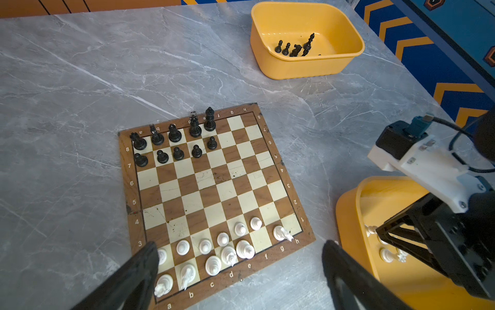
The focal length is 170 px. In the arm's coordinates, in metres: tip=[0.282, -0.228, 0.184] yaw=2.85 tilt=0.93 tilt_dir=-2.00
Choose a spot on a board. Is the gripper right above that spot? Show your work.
Board: pixel (209, 193)
Spot straight below the gripper: (219, 245)
Offset right in the image ≈ -0.017 m
Offset up in the image ≈ 0.065 m
Image right, in the arm's axes = (cos(yaw), sin(yaw)) = (cos(2.85), sin(2.85)) = (-0.958, 0.287)
Image up, in the arm's axes = (-sin(yaw), cos(yaw)) = (-0.287, -0.958)
Move = offset right · image right + offset up · image up = -0.017 · (-0.958, 0.287) + 0.065 · (-0.287, -0.958) = (-0.002, -0.067) m
Goal = tip + move = (0.282, -0.228) + (-0.002, -0.067) = (0.280, -0.295) m
Length of the move = √((-0.002)² + (-0.067)²) = 0.067 m
Lined up (within 0.02 m)? 0.067 ≥ 0.02, so no
